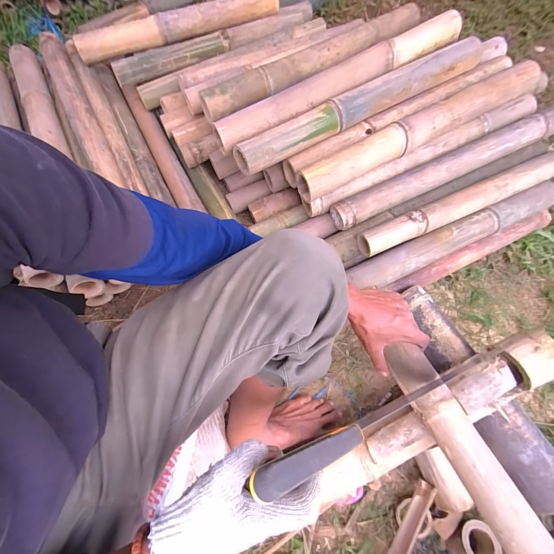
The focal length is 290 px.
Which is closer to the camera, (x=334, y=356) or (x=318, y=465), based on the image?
(x=318, y=465)

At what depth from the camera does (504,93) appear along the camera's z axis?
678 mm

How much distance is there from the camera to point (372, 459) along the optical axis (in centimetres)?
46.7

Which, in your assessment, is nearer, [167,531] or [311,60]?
[167,531]

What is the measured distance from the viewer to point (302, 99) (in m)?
0.63

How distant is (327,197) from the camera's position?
65.9 cm

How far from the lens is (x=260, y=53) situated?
0.87m

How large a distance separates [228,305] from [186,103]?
0.74 metres

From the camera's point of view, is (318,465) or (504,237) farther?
(504,237)

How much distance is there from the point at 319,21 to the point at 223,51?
305mm

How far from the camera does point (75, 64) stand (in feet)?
2.89

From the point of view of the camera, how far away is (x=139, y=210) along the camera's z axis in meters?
0.27

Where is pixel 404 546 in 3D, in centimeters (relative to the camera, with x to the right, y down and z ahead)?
(22.0, 46.6, 48.8)

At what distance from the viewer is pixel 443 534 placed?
0.52 metres

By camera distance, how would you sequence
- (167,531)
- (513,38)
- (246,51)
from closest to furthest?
(167,531), (246,51), (513,38)

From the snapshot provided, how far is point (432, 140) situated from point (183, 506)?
80.1 centimetres

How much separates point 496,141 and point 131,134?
928 millimetres

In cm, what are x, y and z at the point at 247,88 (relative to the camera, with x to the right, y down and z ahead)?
(-6.7, -41.9, 67.2)

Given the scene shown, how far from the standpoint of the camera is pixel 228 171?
0.80 m

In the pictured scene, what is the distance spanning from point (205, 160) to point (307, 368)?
2.163 feet

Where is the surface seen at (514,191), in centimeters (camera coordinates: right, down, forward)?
(52.3, -18.8, 66.7)

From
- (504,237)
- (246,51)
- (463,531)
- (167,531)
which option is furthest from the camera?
(246,51)

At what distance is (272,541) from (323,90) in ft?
2.96
